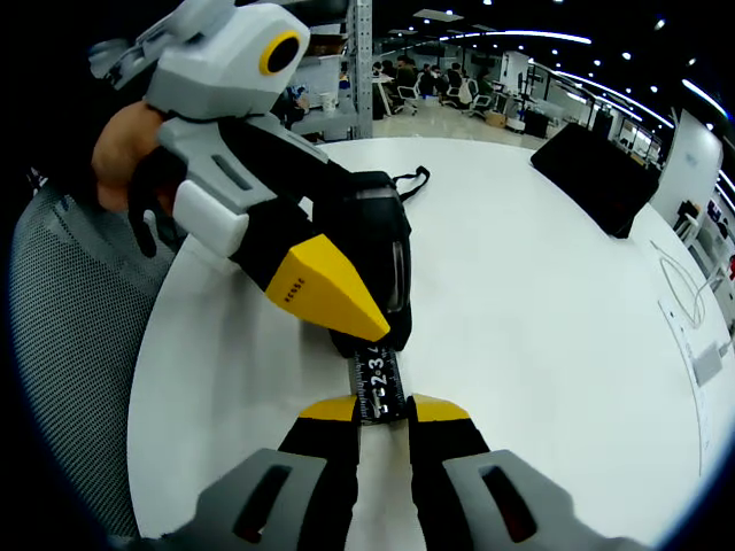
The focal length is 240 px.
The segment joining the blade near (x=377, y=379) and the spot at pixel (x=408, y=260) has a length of 6cm.
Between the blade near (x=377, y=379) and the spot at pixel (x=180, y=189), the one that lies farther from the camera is the blade near (x=377, y=379).
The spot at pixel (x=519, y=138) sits 302cm from the camera.
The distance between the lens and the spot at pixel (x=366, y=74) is 62cm.
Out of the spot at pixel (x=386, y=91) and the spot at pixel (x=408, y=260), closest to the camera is the spot at pixel (x=408, y=260).
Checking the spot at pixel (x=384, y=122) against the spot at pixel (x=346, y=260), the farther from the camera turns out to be the spot at pixel (x=384, y=122).
